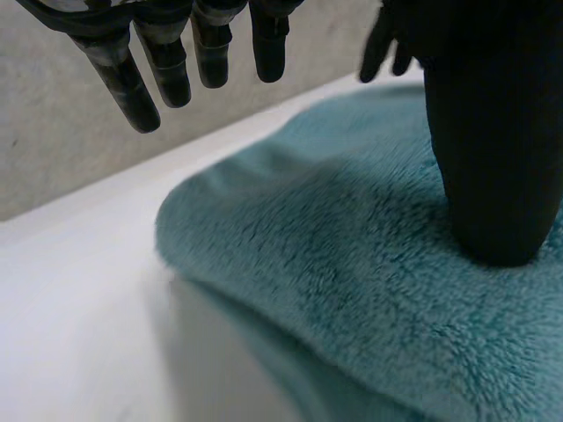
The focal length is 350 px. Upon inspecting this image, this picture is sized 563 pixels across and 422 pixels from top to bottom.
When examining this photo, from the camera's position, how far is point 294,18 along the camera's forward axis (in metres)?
0.674

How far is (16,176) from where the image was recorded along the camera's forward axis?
0.522 meters

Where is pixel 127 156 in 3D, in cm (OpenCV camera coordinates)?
(-26.6, -10.0, 59.3)

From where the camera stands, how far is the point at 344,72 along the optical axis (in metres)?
0.767

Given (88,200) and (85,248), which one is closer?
(85,248)

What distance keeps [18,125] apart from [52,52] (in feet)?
0.392

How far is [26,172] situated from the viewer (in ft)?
1.732

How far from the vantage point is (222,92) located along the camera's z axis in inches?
25.35

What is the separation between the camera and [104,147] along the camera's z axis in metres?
0.571

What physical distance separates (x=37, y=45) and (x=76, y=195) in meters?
0.221

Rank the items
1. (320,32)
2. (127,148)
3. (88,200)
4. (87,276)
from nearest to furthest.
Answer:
(87,276) < (88,200) < (127,148) < (320,32)

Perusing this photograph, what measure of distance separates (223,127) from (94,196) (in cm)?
27.0

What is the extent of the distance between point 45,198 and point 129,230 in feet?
1.026

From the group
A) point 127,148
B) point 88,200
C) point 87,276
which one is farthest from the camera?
point 127,148

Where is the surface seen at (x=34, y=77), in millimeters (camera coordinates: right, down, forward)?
(-364, -200, 502)

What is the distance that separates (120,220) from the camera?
1.198 ft

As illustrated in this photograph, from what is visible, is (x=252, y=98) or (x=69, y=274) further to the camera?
(x=252, y=98)

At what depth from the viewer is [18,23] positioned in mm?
478

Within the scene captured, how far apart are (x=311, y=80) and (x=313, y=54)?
5.2 cm

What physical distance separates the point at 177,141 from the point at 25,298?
40.4 centimetres

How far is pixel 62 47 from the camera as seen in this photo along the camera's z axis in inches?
20.03

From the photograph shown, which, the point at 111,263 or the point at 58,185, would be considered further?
the point at 58,185

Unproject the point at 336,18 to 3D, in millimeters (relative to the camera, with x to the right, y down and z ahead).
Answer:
(114, -413, 721)
